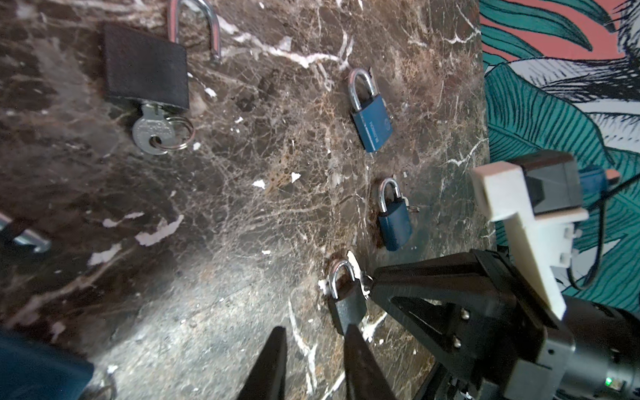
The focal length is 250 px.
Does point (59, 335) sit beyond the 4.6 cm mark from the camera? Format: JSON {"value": true}
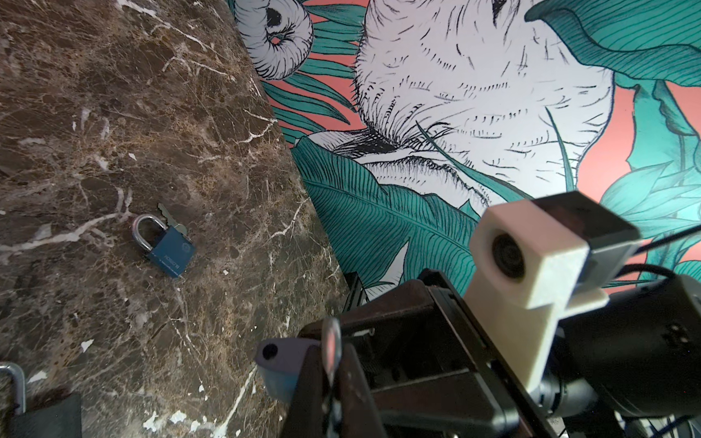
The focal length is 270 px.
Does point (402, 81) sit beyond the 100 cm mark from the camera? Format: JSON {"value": false}
